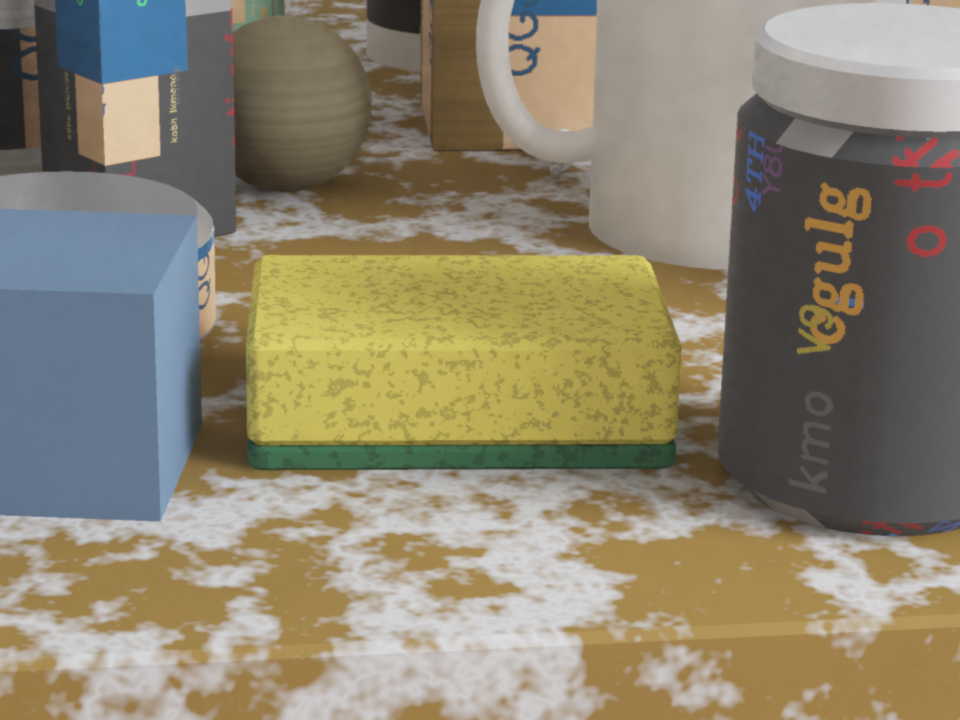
What is the distance between the camera and the spot at x=780, y=17? [mm] Number only.
Answer:
533
camera to the sponge at x=460, y=363 longer than camera to the ball at x=296, y=103?
Answer:
No
Estimate, in the real 3D scene, the distance from the spot at x=655, y=211 to the sponge at x=460, y=363. [mm] Number only.
Answer:
172
What distance separates the spot at x=394, y=0 from the camera? [mm] Number only.
Answer:
923
What distance separates the spot at x=814, y=432 from the camera? [mm] Number only.
Answer:
520
Relative to the camera, is the spot at x=655, y=211 farther off than the spot at x=362, y=46?
Answer:
No
What's the z-distance of the spot at x=61, y=264 from the camera? [mm] Number only.
Answer:
527
Compute the depth of the spot at x=886, y=88 in camera coordinates. [mm] Number only.
Answer:
491
